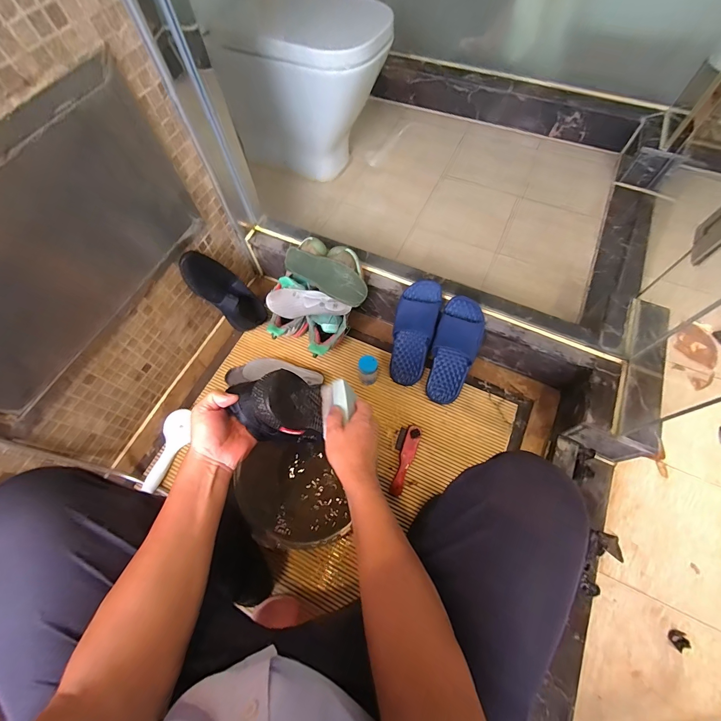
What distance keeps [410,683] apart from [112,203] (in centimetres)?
84.0

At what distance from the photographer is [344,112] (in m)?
1.13

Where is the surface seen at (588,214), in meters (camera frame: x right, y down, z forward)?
(0.795, -0.510, 1.163)

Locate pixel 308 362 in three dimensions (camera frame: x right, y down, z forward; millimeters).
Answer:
(-152, 5, 973)

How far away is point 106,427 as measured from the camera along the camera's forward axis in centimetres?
82.1

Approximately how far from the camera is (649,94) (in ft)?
4.04

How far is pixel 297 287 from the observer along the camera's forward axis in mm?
881

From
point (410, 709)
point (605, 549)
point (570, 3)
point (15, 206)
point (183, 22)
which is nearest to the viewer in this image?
point (410, 709)

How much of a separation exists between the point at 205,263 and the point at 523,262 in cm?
96.9

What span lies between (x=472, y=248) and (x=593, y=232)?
1.359 ft

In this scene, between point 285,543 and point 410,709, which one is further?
point 285,543

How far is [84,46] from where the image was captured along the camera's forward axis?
0.52 metres

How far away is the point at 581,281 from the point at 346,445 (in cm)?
98.1

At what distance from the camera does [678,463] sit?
0.80 m

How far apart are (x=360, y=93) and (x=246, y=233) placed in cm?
62.3

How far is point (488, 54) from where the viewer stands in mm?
1331

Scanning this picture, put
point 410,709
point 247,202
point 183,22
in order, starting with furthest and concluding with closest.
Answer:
point 247,202, point 183,22, point 410,709

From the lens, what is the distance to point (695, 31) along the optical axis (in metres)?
1.10

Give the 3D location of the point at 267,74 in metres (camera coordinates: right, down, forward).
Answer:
(-0.275, -0.844, 0.986)

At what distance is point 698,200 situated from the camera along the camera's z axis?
1.18 metres

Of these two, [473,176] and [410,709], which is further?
[473,176]

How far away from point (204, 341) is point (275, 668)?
904 mm

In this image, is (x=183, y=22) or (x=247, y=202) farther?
(x=247, y=202)
